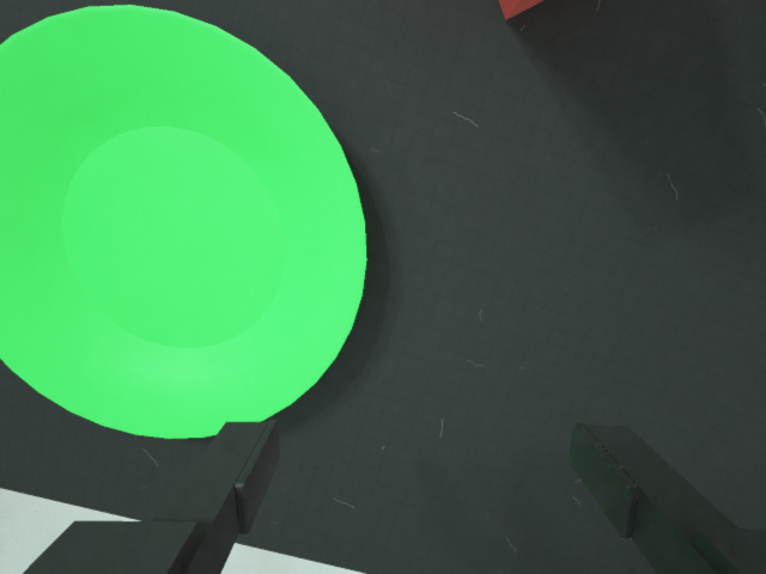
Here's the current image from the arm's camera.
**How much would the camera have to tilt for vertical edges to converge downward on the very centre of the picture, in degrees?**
13

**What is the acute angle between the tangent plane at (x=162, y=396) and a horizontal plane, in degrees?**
29

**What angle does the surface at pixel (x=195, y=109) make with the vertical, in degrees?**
69

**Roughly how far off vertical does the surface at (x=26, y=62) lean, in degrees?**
61

